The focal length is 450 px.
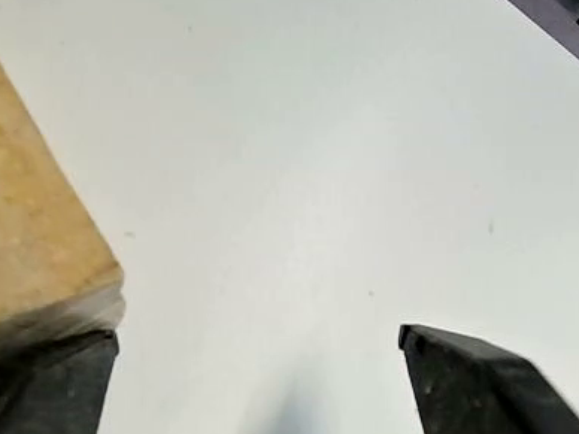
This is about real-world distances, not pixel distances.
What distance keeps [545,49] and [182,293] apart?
26.9 cm

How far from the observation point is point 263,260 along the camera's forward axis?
12.7 cm

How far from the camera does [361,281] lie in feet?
0.45

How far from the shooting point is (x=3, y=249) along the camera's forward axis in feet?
0.23

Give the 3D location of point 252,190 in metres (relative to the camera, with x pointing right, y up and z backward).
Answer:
(-0.011, 0.008, -0.142)

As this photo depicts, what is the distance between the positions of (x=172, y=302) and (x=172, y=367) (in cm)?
1.7

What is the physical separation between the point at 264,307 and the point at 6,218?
0.213 ft

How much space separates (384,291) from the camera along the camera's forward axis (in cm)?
13.9

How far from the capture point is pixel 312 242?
13.8 centimetres

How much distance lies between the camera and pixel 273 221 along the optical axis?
137 millimetres

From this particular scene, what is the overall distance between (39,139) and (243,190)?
0.217 feet

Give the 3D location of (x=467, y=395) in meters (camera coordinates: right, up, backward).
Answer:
(0.029, -0.029, -0.071)

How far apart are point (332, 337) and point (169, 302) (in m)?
0.05

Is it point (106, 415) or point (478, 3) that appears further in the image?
point (478, 3)

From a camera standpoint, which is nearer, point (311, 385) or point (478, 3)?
point (311, 385)

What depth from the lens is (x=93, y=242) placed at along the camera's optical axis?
7.6cm

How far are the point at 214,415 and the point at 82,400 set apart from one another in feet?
0.11

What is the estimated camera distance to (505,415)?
0.202 ft

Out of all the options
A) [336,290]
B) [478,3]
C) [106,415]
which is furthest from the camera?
[478,3]

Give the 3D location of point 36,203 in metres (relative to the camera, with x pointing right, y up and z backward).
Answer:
(-0.042, 0.002, -0.076)

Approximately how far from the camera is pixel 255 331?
0.11 metres

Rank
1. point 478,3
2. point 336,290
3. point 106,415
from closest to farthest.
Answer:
point 106,415, point 336,290, point 478,3
